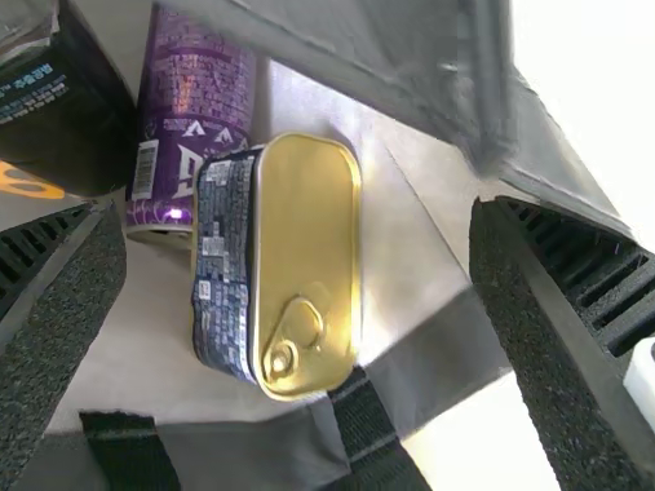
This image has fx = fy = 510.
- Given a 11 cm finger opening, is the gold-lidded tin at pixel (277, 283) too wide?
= no
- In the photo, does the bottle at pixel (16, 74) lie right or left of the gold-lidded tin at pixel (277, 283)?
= left
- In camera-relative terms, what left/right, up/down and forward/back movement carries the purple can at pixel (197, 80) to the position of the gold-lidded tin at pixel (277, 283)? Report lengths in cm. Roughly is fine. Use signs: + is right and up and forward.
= +4, -9, -4
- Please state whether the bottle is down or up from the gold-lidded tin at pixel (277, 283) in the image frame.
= up
